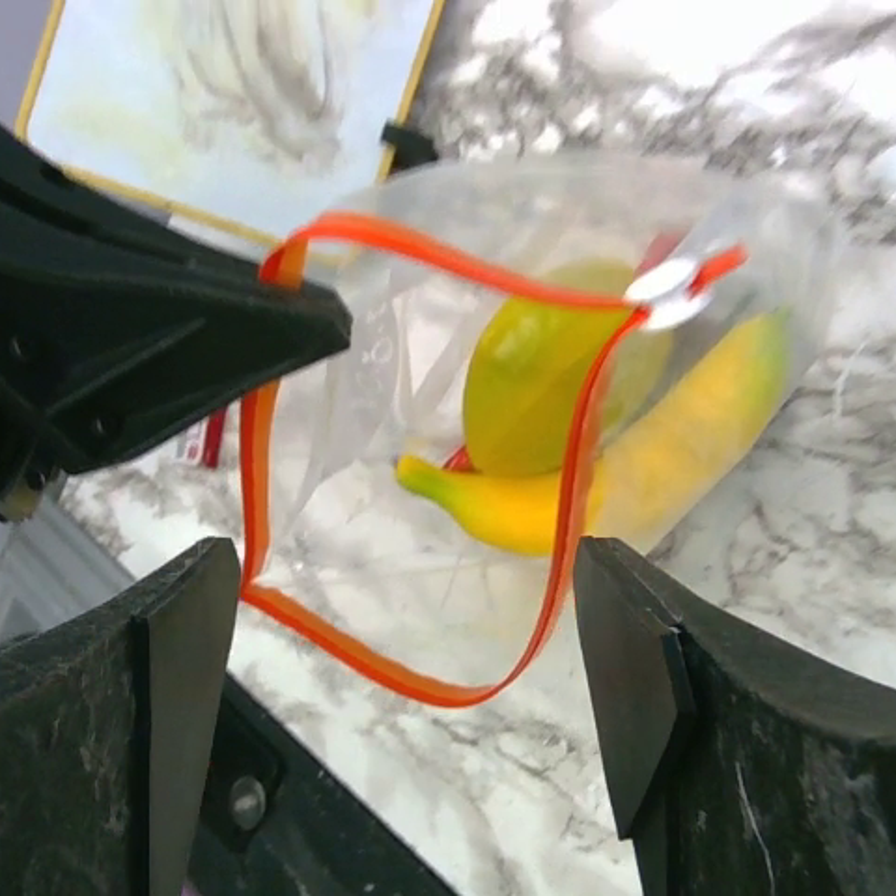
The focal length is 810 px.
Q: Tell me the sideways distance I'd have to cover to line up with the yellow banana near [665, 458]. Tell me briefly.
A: 8.2 cm to the right, more or less.
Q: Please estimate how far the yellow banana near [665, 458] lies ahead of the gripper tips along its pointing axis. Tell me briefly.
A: Roughly 9.0 cm ahead of the tips.
